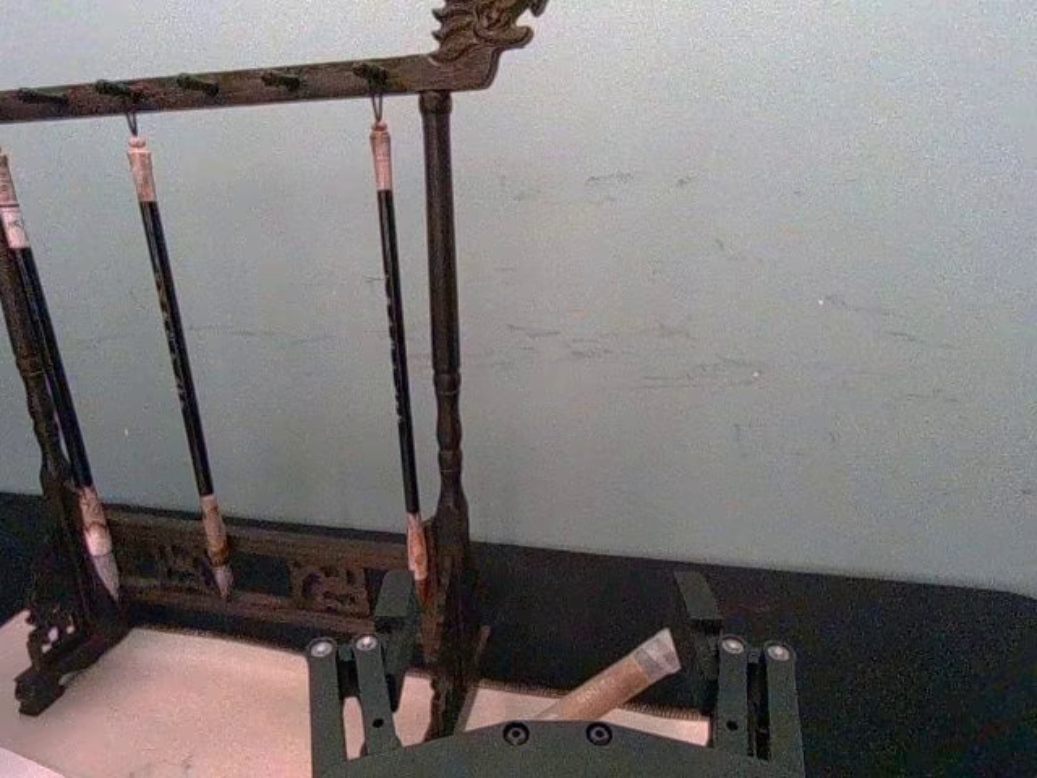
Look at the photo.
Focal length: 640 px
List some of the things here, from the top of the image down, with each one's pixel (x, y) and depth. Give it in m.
- black calligraphy brush: [140, 158], 0.289 m
- black calligraphy brush: [98, 540], 0.374 m
- black calligraphy brush: [417, 548], 0.322 m
- dark wooden brush rack: [297, 584], 0.365 m
- white mat: [157, 704], 0.381 m

